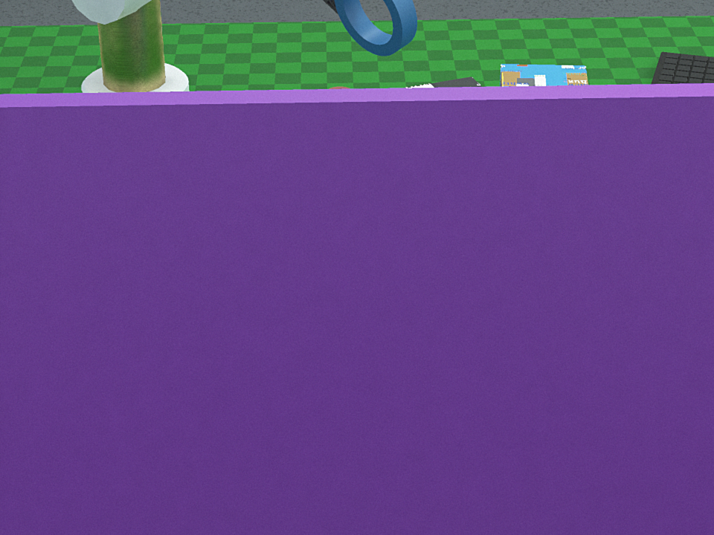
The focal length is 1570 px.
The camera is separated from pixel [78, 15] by 4.08 metres.
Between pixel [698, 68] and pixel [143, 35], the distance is 0.73 metres.
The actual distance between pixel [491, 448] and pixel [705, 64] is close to 1.08 metres.
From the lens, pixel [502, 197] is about 1.05 metres away.
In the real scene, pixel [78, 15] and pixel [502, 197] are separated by 3.20 metres, point to point.
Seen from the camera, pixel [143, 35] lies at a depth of 1.95 metres.
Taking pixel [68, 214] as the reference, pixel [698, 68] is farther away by 1.03 metres.
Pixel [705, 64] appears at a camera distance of 2.10 metres.
